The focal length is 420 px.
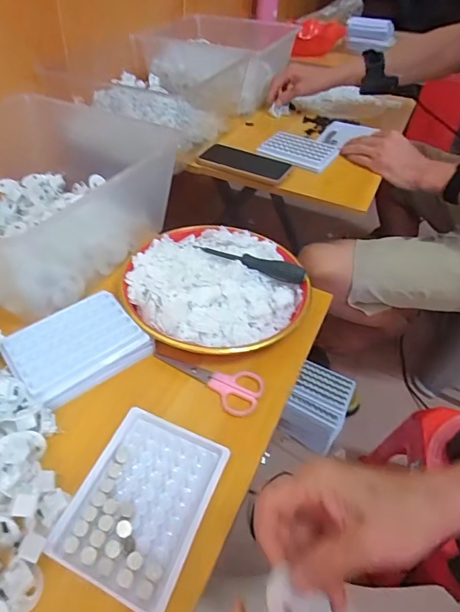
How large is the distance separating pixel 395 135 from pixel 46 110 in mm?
600

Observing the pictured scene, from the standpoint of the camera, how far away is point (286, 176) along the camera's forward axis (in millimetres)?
736

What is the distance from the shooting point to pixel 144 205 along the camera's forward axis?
0.585 m

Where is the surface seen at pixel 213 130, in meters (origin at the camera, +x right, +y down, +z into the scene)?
(-0.038, -0.361, 0.843)

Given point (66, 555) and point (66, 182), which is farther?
point (66, 182)

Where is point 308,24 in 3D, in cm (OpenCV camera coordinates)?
(24.5, -91.0, 133.9)

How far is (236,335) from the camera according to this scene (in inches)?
18.13

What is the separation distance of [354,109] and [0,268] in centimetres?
94.8

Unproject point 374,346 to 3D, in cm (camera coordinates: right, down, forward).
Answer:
(35.6, 9.8, 112.9)

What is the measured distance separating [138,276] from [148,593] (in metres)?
0.311

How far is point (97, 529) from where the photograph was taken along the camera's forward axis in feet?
1.035

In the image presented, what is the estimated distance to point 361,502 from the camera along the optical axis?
275 mm

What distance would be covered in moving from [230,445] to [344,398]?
575mm

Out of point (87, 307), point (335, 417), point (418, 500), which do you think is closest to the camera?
point (418, 500)

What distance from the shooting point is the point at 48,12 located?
725 mm

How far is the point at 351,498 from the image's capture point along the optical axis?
10.88 inches

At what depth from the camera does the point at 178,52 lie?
2.864 feet

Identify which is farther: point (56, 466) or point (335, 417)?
point (335, 417)

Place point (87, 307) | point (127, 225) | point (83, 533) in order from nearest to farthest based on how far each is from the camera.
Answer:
point (83, 533) → point (87, 307) → point (127, 225)

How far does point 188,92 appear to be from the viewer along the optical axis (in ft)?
2.926

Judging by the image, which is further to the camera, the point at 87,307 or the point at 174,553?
the point at 87,307

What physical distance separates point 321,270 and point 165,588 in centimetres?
56.7

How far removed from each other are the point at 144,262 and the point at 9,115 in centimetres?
35.9
